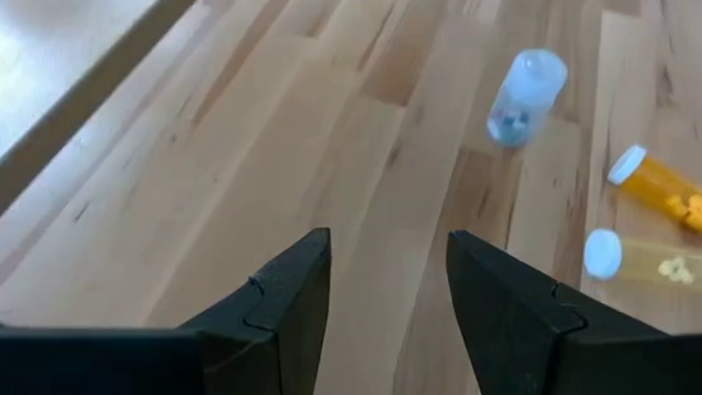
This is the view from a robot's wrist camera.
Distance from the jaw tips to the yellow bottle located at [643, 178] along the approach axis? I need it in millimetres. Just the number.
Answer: 145
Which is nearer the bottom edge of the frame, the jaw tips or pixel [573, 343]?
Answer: pixel [573, 343]
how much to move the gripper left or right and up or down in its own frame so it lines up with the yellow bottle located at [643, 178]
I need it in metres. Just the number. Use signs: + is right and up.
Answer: (0.168, -0.033)
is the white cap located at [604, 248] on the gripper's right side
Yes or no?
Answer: yes
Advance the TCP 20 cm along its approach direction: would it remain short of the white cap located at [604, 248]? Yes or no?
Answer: no
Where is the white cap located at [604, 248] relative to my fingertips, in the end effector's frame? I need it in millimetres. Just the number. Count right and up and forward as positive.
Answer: (127, -61, 107)
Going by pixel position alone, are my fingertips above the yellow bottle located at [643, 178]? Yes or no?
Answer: no
